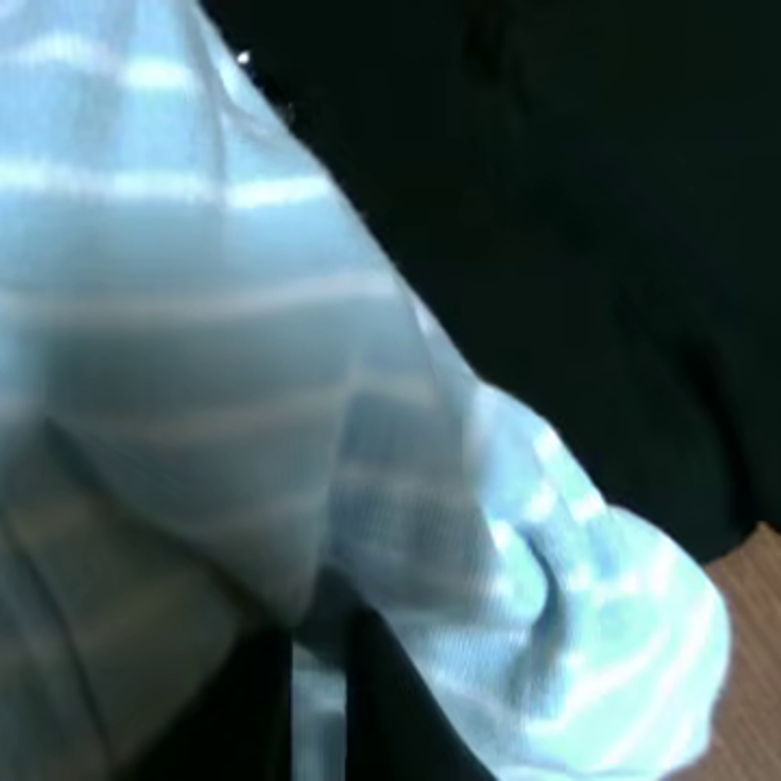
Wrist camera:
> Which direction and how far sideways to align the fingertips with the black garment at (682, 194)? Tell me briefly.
Roughly 6.0 cm to the right.
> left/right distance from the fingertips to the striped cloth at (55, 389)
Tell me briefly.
About 3.5 cm to the left, I think.
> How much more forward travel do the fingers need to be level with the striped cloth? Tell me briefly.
1.3 cm more.
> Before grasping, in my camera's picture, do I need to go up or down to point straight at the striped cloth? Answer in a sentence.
Nudge it up.
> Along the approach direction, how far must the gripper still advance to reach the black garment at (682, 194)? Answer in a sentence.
It's 4.9 cm.
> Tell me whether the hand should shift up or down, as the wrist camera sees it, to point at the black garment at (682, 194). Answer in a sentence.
Shift up, then it points at the black garment at (682, 194).
